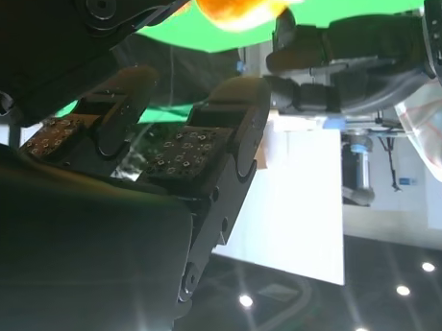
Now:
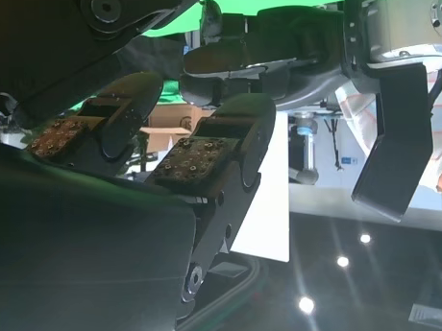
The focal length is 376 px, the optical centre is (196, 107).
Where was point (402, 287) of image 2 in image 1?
out of view
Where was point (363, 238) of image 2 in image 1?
[426, 266]
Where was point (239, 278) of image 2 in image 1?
[290, 302]
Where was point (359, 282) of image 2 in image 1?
[423, 313]
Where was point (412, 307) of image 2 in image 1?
out of view
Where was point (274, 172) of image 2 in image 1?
[327, 190]
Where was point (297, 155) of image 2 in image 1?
[350, 174]
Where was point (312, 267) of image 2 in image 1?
[369, 294]
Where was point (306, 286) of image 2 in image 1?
[362, 314]
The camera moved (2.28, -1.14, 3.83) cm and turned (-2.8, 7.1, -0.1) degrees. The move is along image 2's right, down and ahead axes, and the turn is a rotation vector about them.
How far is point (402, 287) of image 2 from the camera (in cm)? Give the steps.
Same point in image 1: out of view, so can't triangulate
Depth by eye ≈ 389.1 cm
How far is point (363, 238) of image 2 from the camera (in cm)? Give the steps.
Same point in image 1: (426, 266)
Lens distortion: small
Without the rotation = (426, 266) rotated by (2.8, -7.1, 0.1) degrees = (363, 236)
Parallax in y = 236 − 238 = -2 px, too small to triangulate
Depth by eye ≈ 451.6 cm
